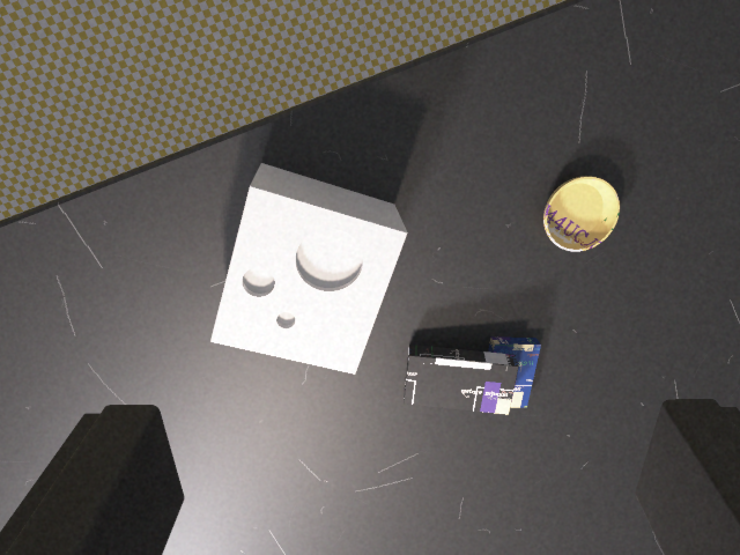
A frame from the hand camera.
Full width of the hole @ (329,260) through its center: 0.04 m
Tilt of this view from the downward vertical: 24°
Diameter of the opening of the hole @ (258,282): 0.02 m
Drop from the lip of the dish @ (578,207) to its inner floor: 0.01 m
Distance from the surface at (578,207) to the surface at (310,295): 0.21 m
